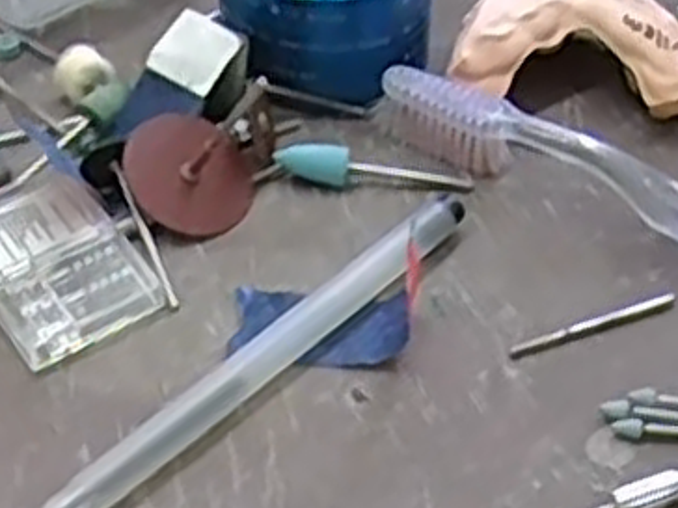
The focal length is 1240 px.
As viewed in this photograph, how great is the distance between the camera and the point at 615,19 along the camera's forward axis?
0.333 m

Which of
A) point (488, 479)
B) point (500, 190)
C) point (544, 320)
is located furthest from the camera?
point (500, 190)

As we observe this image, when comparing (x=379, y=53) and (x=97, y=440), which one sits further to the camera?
(x=379, y=53)

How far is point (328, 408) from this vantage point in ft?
0.879

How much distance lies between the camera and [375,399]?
0.269 m

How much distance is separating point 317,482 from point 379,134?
0.113 metres

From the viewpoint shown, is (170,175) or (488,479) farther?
(170,175)

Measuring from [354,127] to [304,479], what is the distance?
115mm

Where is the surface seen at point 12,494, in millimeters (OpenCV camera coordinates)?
(-65, 48, 253)

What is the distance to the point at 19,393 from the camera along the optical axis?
0.271 m

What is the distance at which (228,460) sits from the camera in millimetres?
258

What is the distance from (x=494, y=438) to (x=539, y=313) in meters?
0.039

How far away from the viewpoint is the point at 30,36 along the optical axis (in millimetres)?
361

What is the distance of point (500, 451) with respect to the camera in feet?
0.851

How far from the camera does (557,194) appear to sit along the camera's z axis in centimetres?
31.8

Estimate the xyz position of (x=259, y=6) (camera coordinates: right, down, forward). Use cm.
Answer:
(-2.0, -6.4, 32.5)

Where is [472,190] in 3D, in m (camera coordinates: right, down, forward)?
(0.034, -0.016, 0.318)

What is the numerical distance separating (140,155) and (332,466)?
9.4cm

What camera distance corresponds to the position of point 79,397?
0.271 meters

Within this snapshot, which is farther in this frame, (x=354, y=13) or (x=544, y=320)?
(x=354, y=13)

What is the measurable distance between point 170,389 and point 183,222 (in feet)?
0.157

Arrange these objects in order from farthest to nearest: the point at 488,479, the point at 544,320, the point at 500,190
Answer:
the point at 500,190
the point at 544,320
the point at 488,479

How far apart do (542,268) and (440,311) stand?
1.16 inches
